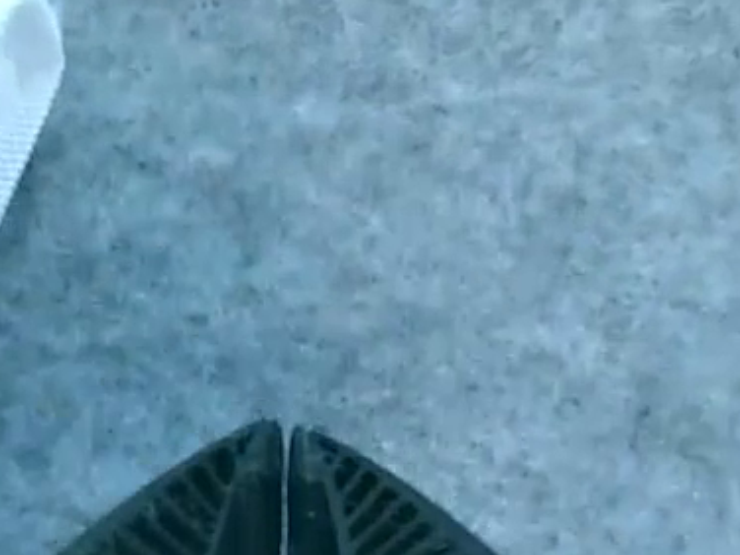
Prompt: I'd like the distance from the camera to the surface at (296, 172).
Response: 13.8 cm

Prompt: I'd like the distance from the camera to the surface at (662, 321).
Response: 14.2 cm

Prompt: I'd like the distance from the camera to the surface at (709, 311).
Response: 14.2 cm

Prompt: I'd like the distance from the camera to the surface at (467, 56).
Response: 14.4 cm

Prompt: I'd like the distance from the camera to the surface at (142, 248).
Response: 13.7 cm

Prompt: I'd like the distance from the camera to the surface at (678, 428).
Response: 14.0 cm

